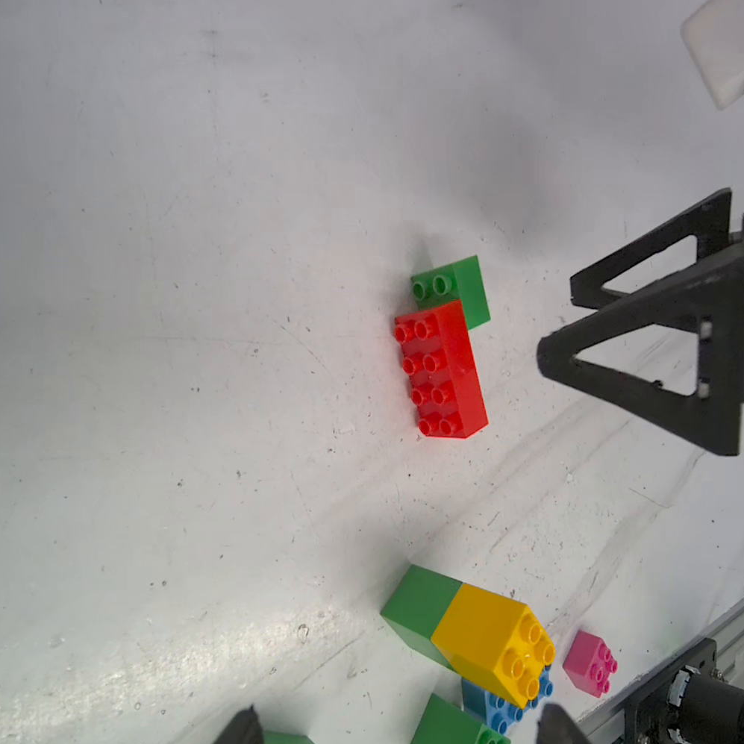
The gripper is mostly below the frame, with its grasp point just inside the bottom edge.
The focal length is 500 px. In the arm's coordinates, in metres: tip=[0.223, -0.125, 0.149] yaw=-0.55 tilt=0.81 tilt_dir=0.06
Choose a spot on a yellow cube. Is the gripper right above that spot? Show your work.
Yellow cube: at (492, 638)
Where the gripper would land: (380, 728)
Gap right in the image ~ 0.116 m
Gap up in the image ~ -0.034 m, after correcting for the viewing angle (in raw pixels, the point is above the landing spot)
Image right, in the arm's axes = (cos(yaw), sin(yaw)) = (cos(-0.55), sin(-0.55)) = (0.853, -0.523)
Image up, in the arm's axes = (-sin(yaw), cos(yaw)) = (0.523, 0.853)
Move = gap right * image right + gap up * image up = 0.116 * (0.853, -0.523) + (-0.034) * (0.523, 0.853) = (0.081, -0.090) m
Goal = tip + move = (0.223, -0.125) + (0.081, -0.090) = (0.304, -0.215) m
Length of the move = sqrt(0.081**2 + (-0.090)**2) = 0.121 m
Lined up (within 0.02 m)? 0.121 >= 0.02, so no
